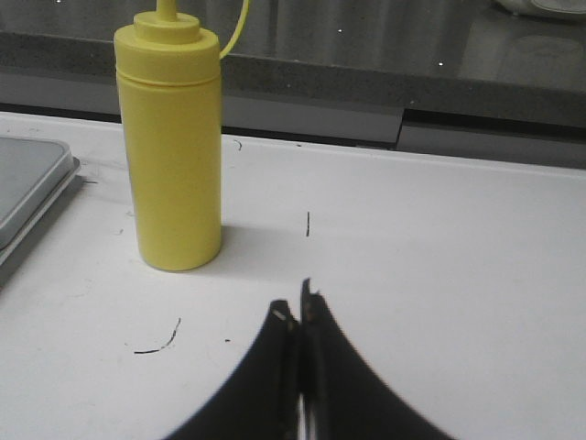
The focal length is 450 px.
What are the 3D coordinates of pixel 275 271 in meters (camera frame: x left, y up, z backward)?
(0.012, -0.048, -0.346)

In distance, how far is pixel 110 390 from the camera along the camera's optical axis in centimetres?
25.3

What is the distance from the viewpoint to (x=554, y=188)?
0.496 metres

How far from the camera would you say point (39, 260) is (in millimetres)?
333

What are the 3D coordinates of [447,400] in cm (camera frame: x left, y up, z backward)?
(-9.2, -11.2, -26.7)

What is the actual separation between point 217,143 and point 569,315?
0.285 meters

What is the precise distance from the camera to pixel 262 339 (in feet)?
0.296

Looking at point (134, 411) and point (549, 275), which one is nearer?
point (134, 411)

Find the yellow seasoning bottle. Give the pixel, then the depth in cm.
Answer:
(174, 155), 27.9 cm

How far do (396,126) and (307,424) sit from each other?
0.463m

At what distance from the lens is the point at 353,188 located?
461mm

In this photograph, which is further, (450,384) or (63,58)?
(63,58)

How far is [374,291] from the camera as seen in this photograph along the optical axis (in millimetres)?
338

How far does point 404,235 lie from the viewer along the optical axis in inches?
15.81

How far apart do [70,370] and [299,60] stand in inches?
14.40

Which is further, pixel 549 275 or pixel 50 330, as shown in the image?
pixel 549 275

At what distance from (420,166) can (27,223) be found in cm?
39.0

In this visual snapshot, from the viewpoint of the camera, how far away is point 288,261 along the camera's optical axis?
35.8 centimetres
